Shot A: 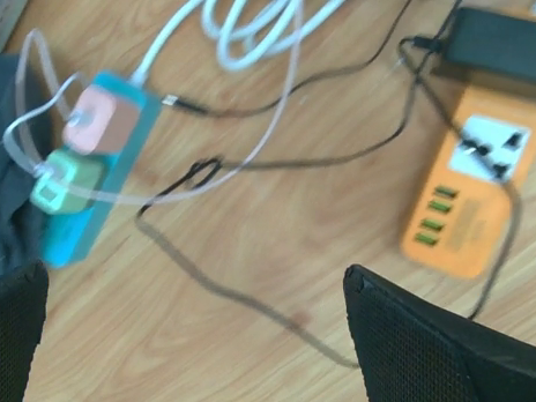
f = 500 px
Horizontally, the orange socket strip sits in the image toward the right.
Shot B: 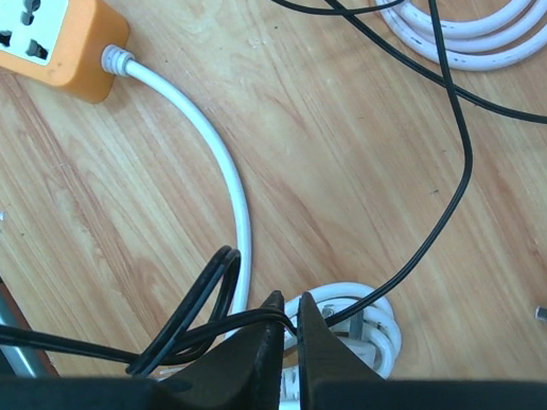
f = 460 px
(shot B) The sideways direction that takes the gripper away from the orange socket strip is right.
